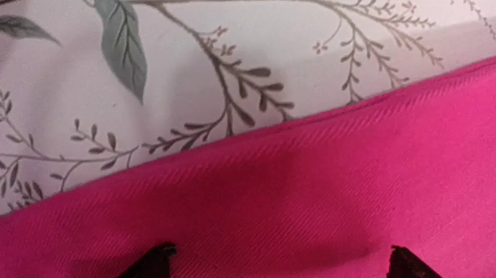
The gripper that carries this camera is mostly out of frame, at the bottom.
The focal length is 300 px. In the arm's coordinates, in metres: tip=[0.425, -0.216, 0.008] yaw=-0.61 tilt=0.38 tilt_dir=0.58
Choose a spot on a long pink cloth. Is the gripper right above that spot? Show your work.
Long pink cloth: pixel (283, 217)
Spot straight below the gripper: (277, 260)
Error right in the image ≈ 0.002 m
Error up in the image ≈ 0.018 m
Image right, in the arm's axes = (cos(yaw), sin(yaw)) = (cos(-0.61), sin(-0.61)) = (0.820, -0.573)
Image up, in the arm's axes = (-sin(yaw), cos(yaw)) = (0.573, 0.820)
Move = error right × image right + error up × image up = 0.002 × (0.820, -0.573) + 0.018 × (0.573, 0.820) = (0.012, 0.014) m
Goal = tip + move = (0.425, -0.216) + (0.012, 0.014) = (0.437, -0.202) m
Length of the move = √(0.012² + 0.014²) = 0.018 m
Lined up (within 0.02 m)? 0.018 < 0.02, so yes
